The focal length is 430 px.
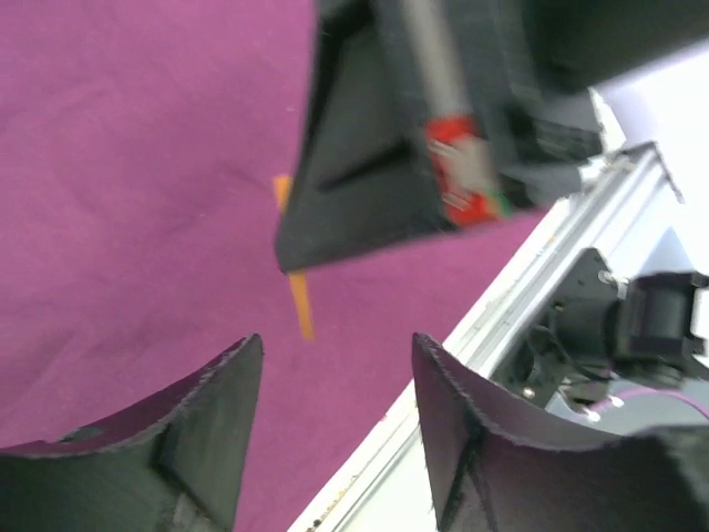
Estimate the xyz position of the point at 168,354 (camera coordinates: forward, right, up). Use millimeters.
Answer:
(275, -124, -54)

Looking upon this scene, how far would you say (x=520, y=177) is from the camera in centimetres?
7.7

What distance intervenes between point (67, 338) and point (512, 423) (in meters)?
0.265

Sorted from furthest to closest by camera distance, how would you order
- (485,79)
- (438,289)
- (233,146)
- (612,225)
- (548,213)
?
(612,225) > (548,213) > (438,289) > (233,146) > (485,79)

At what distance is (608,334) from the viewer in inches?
14.59

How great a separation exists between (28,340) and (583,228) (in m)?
0.507

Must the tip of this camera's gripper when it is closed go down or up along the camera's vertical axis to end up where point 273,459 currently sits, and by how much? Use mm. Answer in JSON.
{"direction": "down", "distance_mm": 108}

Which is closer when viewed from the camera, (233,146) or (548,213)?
(233,146)

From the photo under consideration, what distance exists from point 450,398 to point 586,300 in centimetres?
37.6

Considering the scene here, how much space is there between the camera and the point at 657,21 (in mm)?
74

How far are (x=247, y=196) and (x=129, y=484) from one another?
0.264 meters

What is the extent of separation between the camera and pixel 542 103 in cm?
7.9

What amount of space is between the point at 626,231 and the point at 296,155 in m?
0.415

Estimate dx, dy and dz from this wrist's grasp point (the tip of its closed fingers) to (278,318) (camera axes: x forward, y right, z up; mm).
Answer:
(162, -51, -11)

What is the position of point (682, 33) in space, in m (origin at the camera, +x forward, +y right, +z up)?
(0.076, 0.057, 0.042)

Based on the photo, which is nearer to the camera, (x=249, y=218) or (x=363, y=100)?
(x=363, y=100)

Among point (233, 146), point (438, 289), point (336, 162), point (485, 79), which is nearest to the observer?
point (485, 79)

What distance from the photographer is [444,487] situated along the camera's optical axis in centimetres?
10.0

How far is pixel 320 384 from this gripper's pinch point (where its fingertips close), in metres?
0.185

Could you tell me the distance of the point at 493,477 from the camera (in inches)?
2.64

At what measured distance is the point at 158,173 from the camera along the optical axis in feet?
0.920

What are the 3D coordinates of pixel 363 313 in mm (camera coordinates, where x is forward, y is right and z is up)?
(343, 2, -34)

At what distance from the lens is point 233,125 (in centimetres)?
30.6

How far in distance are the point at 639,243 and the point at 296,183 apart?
20.79 inches

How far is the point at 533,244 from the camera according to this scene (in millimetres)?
442

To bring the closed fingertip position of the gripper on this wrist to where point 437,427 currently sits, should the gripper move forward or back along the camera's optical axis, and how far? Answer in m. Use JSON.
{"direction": "back", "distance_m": 0.039}

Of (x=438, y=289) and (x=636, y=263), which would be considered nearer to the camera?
(x=438, y=289)
